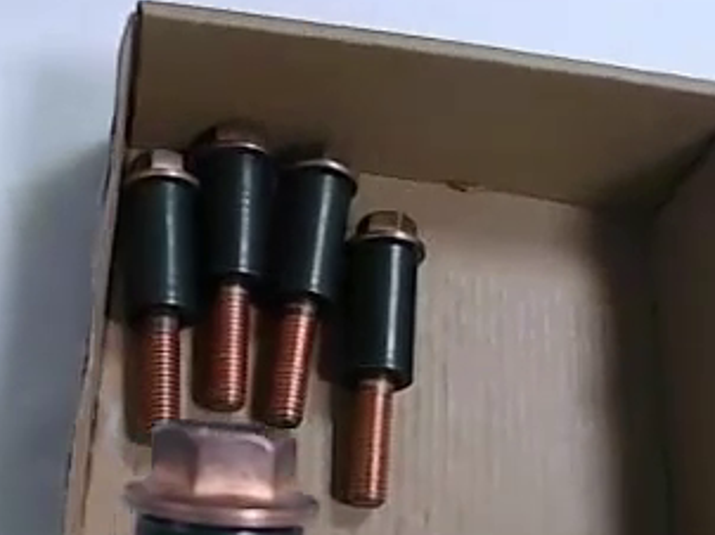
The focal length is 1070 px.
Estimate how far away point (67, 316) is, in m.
0.267
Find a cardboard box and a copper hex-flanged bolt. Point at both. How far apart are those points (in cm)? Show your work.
Cardboard box: pixel (597, 531), depth ≈ 26.5 cm
Copper hex-flanged bolt: pixel (387, 252), depth ≈ 26.3 cm
Gap across the image ≈ 8.7 cm
Depth gap = 26.5 - 26.3 = 0.2 cm
Distance = √(gap across the image² + depth gap²) = √(8.7² + 0.2²) = 8.7 cm
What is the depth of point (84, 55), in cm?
29.5
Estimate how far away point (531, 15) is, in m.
0.320
